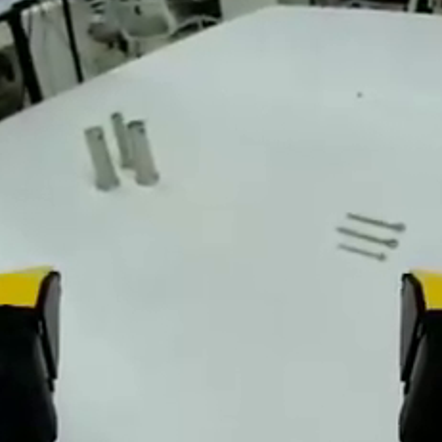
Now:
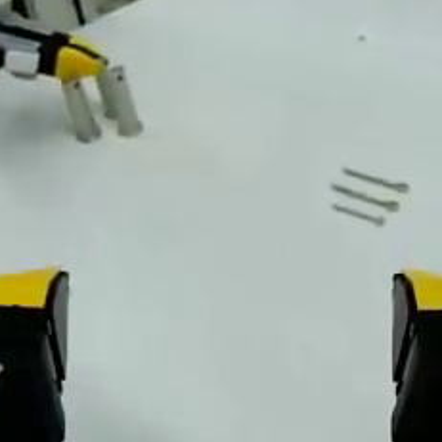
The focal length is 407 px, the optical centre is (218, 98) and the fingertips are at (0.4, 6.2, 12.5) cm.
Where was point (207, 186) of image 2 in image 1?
[222, 230]
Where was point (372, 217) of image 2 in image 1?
[374, 253]
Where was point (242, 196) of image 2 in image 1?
[255, 238]
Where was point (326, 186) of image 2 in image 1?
[331, 229]
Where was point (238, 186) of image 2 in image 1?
[250, 230]
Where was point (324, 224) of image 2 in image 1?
[328, 264]
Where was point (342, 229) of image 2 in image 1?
[346, 267]
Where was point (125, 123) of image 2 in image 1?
[143, 173]
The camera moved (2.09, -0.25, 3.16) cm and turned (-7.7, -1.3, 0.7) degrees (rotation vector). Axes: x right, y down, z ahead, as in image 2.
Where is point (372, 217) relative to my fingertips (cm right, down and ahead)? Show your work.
Match in image 1: (374, 253)
Lens distortion: too large to triangulate
Depth ≈ 25.1 cm
Right of the camera ≈ 10.3 cm
Down from the camera ≈ 7.9 cm
Offset = (right, down, depth) − fingertips = (10.3, 7.9, 25.1) − (0.4, 6.2, 12.5) = (9.9, 1.7, 12.6) cm
Between the fingers? no
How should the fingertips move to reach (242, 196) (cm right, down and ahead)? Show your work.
Match in image 1: (255, 238)
Lens distortion: too large to triangulate
Depth ≈ 28.9 cm
Right of the camera = (x − centre x) × depth / focal length = (242 − 218) × 28.9 / 407 = 1.7 cm
Down from the camera = (y − centre y) × depth / focal length = (196 − 98) × 28.9 / 407 = 7.0 cm
Offset = (right, down, depth) − fingertips = (1.7, 7.0, 28.9) − (0.4, 6.2, 12.5) = (1.3, 0.8, 16.4) cm
Between the fingers? no
